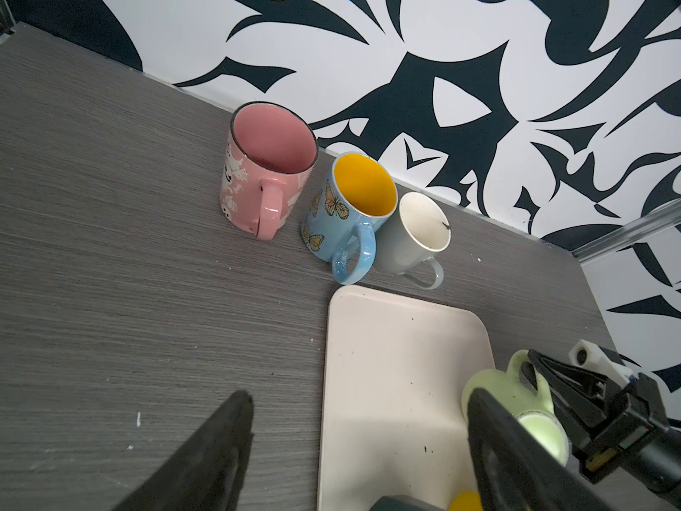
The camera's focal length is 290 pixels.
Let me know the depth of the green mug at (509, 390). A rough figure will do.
0.31m.
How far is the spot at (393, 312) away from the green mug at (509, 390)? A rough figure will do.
0.16m.
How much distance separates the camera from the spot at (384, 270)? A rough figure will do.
0.41m.
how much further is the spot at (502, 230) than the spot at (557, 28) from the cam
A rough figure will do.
0.27m.
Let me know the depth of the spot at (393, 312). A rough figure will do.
0.40m.
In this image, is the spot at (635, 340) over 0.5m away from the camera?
Yes.
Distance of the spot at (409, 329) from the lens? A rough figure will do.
0.40m.
